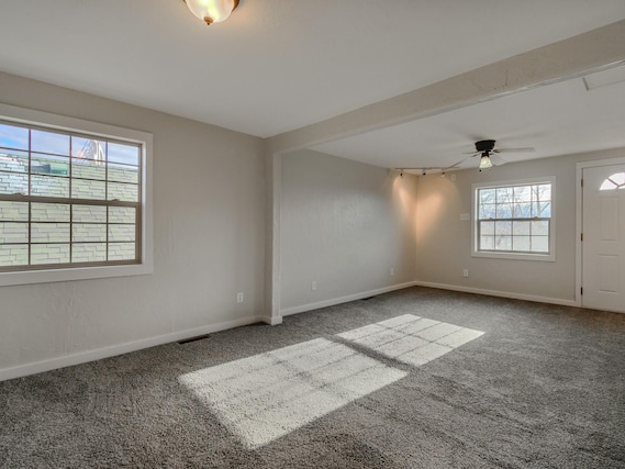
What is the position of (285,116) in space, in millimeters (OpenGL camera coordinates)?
(-296, 1265, -3538)

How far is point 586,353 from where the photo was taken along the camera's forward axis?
3311mm

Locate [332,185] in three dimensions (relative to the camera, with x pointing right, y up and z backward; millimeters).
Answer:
(318, 795, -5291)

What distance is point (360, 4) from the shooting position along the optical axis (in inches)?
70.4

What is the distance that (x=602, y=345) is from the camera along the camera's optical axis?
11.5 ft

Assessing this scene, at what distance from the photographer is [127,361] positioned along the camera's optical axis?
2988mm

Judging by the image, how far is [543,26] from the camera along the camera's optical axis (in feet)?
6.45

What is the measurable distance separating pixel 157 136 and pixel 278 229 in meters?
1.74

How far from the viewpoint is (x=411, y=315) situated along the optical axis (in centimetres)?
468

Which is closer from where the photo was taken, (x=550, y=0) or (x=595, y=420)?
(x=550, y=0)

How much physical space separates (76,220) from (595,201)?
267 inches

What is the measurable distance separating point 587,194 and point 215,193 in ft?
18.1

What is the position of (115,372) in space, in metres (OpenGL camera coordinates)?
(-1.66, -1.17, -2.77)

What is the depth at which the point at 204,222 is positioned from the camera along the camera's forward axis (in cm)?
378

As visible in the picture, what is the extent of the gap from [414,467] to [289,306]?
3107 millimetres

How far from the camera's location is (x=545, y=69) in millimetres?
2150

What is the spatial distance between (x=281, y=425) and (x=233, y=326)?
82.2 inches

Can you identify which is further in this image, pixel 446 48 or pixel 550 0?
pixel 446 48

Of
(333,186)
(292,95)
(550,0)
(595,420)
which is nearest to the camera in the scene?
(550,0)

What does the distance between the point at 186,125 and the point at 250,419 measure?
117 inches

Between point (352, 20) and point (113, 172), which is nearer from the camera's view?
point (352, 20)

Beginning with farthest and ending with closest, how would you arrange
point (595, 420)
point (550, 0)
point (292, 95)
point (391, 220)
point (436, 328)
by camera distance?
1. point (391, 220)
2. point (436, 328)
3. point (292, 95)
4. point (595, 420)
5. point (550, 0)

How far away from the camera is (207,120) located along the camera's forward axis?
3679 millimetres
